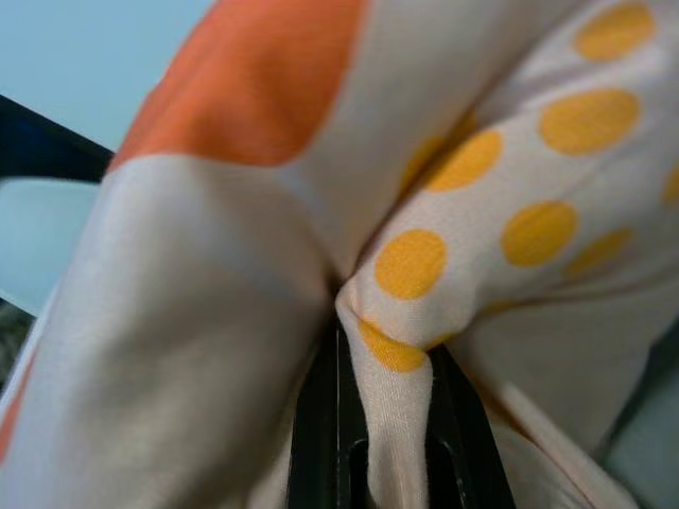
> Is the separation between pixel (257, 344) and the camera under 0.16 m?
Yes
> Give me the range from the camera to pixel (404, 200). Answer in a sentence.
The camera sees pixel (404, 200) at a depth of 0.075 m.
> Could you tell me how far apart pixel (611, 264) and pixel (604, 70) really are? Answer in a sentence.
The actual distance between pixel (611, 264) and pixel (604, 70) is close to 0.033 m.
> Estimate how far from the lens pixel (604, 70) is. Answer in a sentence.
The depth of pixel (604, 70) is 0.063 m.
